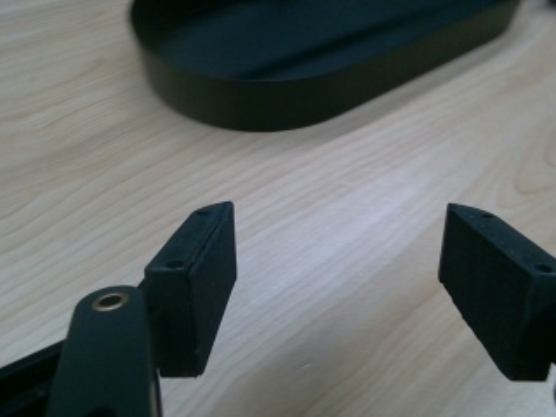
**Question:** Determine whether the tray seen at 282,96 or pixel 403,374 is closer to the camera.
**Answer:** Should be pixel 403,374.

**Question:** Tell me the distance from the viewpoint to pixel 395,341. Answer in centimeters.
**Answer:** Its depth is about 13.2 centimeters.

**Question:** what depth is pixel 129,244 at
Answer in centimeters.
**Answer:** It's about 16.0 centimeters away.

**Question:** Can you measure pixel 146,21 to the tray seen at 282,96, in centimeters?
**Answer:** I get 11.4 centimeters.

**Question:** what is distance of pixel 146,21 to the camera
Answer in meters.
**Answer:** About 0.235 meters.

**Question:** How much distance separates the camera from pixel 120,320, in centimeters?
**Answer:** It's about 6.2 centimeters away.

